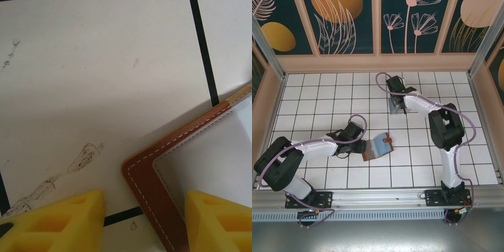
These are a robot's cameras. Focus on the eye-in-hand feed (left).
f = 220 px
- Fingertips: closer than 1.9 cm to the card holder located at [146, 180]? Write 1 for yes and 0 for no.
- 1
